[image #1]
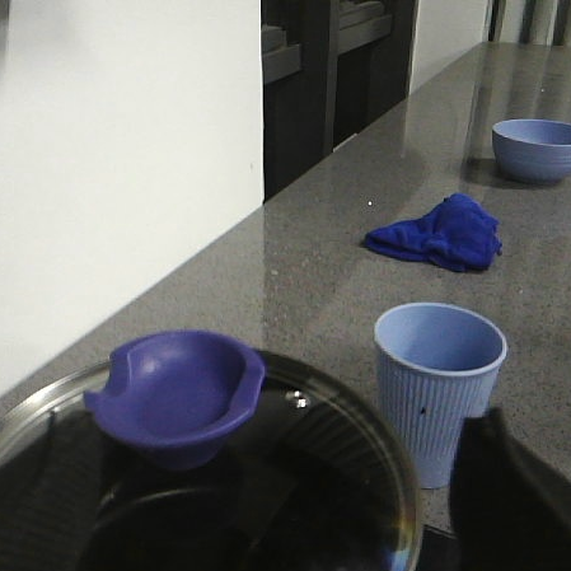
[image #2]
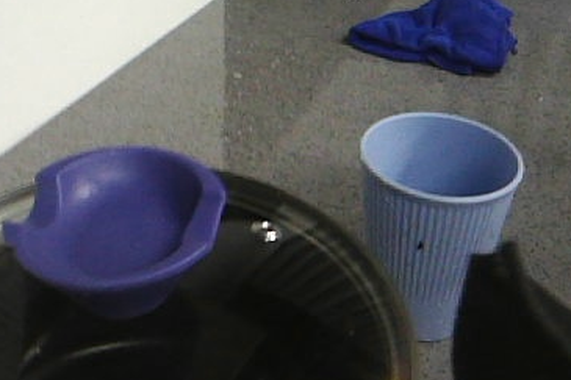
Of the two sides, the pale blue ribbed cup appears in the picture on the right.
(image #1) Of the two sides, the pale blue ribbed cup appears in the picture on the right.
